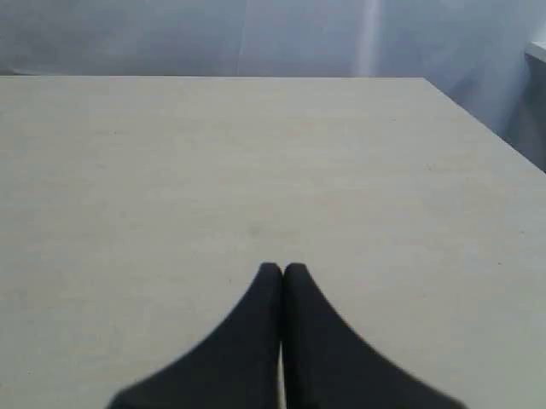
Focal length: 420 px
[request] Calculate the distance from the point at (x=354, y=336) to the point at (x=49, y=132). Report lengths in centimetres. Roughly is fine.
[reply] 50 cm.
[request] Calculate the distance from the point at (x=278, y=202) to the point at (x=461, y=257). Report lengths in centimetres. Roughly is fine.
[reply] 18 cm.
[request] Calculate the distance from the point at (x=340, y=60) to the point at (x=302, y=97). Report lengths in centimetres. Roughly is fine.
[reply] 37 cm.
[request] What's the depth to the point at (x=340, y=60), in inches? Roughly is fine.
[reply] 37 in.
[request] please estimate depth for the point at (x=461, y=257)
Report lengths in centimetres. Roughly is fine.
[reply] 38 cm.
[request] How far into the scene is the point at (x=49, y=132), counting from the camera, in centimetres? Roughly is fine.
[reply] 49 cm.
